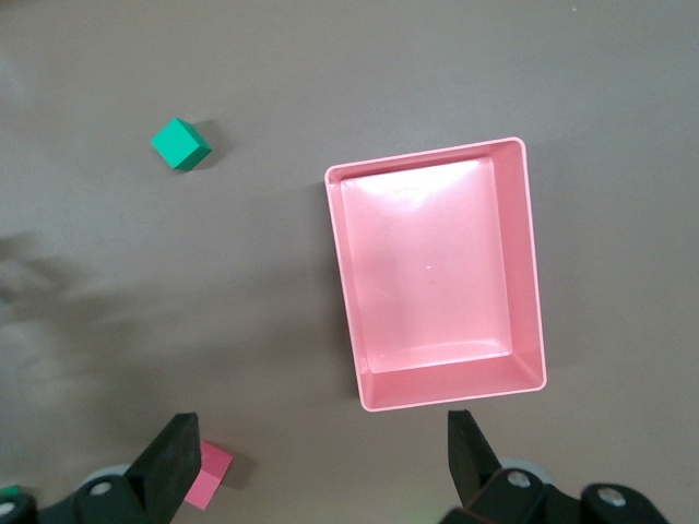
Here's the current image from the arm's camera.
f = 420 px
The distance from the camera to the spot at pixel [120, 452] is 69.6cm.
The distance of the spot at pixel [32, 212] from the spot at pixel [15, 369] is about 26.1cm.
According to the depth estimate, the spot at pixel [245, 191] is 61.8cm from the camera.
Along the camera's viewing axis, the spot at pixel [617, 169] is 58.8cm out.
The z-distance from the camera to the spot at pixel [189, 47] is 58.9cm.
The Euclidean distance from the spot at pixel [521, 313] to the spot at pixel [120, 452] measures 67.5cm.
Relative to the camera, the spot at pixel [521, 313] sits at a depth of 58.5cm.
